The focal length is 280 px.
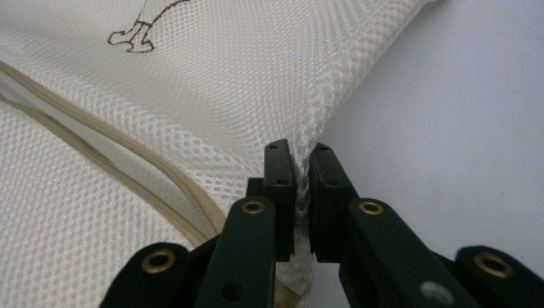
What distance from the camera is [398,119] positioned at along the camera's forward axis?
153 millimetres

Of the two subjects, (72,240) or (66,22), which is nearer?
(72,240)

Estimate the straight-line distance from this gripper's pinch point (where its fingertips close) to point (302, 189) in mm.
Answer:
21

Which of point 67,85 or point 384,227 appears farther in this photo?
point 67,85

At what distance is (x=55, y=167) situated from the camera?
0.158m

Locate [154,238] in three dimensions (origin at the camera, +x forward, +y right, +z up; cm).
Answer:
(11.9, -5.0, -3.6)

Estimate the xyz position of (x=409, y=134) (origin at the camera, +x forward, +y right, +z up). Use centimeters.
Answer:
(14.8, 7.3, 1.0)

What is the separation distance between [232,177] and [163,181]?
0.042 metres

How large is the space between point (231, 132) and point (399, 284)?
12.4 cm

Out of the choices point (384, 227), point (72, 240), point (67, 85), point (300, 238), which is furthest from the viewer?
point (67, 85)

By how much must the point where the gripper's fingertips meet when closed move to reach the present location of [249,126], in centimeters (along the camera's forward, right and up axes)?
(4.9, -2.2, 2.2)

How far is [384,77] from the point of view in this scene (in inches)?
6.64

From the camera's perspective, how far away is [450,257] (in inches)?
4.54

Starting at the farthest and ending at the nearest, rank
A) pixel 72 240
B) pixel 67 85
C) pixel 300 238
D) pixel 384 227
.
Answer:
pixel 67 85
pixel 72 240
pixel 300 238
pixel 384 227

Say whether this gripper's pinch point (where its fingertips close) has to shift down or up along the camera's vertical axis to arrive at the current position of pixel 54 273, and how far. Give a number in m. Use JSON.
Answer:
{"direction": "down", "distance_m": 0.043}

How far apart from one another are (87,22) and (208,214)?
0.764 ft

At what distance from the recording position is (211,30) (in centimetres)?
20.5

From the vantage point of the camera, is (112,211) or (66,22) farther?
(66,22)

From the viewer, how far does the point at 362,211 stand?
67 mm

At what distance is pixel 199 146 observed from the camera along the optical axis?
0.127 m

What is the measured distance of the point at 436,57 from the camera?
0.560 feet

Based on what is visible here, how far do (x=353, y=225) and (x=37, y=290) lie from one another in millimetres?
128

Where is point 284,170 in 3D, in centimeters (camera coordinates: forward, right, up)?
(8.5, 0.4, -0.5)

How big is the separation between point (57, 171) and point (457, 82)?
23.4 cm

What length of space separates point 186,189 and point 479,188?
0.135 metres

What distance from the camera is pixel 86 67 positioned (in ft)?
0.644

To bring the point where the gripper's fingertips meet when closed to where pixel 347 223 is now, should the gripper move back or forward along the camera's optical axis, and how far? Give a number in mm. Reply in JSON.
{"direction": "back", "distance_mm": 43}
